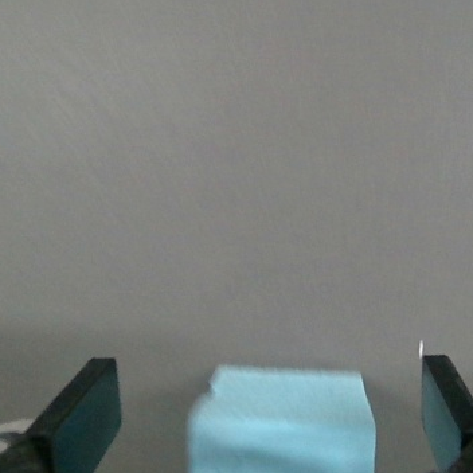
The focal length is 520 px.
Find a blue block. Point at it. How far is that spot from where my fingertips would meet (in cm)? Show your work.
Where the fingertips would meet: at (272, 390), depth ~ 16.4 cm
Blue block: at (281, 437), depth ~ 18.6 cm
Ahead = object depth - fingertip depth = 18.6 - 16.4 = 2.2 cm
Right of the fingertips ~ 0.2 cm
Down from the fingertips ~ 2.5 cm
Straight-line distance = sqrt(ahead**2 + right**2 + down**2) = sqrt(2.2**2 + 0.2**2 + 2.5**2) = 3.3 cm
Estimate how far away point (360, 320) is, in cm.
21.5
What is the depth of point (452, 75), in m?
0.223
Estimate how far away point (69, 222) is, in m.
0.220
